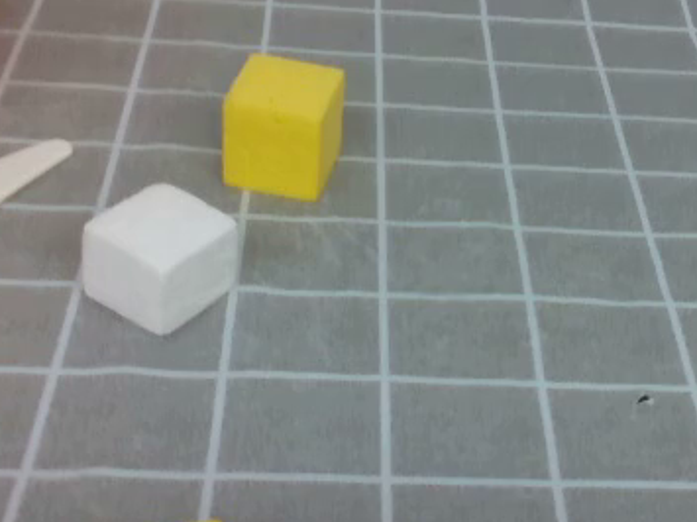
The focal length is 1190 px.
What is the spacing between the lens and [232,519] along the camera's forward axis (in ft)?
1.054

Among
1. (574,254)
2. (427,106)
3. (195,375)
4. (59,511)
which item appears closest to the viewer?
(59,511)

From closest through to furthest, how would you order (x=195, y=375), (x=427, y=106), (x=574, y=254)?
(x=195, y=375) < (x=574, y=254) < (x=427, y=106)

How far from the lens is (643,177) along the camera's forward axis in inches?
18.11

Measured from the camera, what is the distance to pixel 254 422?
34.9cm

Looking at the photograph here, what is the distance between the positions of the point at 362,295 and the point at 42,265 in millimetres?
104

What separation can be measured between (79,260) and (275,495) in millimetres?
121

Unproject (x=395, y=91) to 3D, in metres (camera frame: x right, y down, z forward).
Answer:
(0.020, -0.071, 0.500)

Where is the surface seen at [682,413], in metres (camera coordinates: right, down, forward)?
(0.103, 0.047, 0.361)

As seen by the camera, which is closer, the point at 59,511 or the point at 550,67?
the point at 59,511

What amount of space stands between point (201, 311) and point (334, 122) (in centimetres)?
9.7

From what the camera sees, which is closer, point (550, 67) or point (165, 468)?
point (165, 468)

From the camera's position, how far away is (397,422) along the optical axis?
0.352 meters

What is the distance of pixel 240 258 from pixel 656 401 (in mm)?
147

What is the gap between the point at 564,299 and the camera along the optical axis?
1.312 ft

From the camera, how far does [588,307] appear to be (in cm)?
39.8

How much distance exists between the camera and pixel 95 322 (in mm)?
380

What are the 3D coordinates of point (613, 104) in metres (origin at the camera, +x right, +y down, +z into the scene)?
(0.113, -0.067, 0.502)

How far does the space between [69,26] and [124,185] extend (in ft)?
0.377

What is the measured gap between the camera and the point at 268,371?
0.366m

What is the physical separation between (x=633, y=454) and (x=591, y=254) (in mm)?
96

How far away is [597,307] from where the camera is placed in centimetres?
39.8

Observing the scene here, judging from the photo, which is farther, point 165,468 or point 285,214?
point 285,214
